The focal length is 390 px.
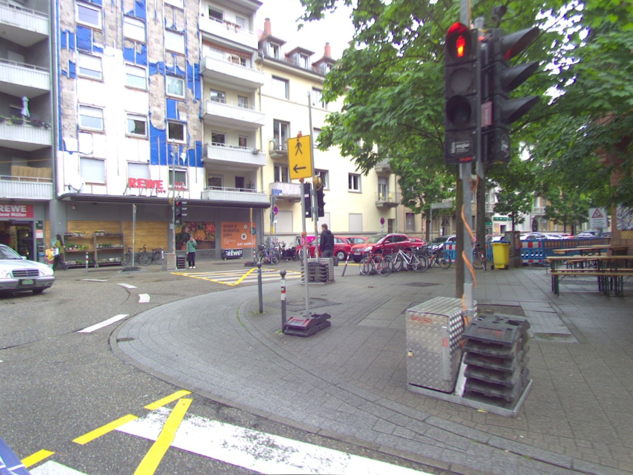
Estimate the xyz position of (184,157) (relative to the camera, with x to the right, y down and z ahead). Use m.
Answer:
(-8.30, -4.86, 24.31)

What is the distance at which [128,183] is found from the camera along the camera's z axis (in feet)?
72.8

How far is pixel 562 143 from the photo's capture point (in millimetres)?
18029

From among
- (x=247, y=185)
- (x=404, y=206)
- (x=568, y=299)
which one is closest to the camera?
(x=568, y=299)

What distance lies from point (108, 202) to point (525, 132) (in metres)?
18.8

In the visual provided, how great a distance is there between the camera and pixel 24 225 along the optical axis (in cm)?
2359

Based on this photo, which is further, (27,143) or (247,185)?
(247,185)

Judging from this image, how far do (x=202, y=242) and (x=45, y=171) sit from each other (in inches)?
363

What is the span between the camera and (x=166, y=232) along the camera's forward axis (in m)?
23.4

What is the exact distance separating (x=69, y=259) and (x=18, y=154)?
6.23 metres

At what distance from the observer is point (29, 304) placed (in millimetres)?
9389

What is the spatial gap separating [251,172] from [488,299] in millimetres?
22247

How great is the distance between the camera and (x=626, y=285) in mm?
8275

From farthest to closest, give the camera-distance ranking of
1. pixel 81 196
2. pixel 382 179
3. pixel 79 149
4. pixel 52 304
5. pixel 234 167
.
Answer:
pixel 382 179 > pixel 234 167 > pixel 79 149 > pixel 81 196 > pixel 52 304

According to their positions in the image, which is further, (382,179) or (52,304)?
(382,179)

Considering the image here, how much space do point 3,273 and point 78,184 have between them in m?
11.4

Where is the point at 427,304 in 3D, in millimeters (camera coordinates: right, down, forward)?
(2268, 1329, 8228)

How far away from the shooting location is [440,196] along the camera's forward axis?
31469 mm

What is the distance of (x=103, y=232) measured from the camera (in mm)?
20711

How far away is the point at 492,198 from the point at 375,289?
47111mm

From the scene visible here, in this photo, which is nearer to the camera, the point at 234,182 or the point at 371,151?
the point at 371,151

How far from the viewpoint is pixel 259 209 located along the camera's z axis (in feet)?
85.4

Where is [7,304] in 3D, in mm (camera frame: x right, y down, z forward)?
(-7481, 1579, 9205)
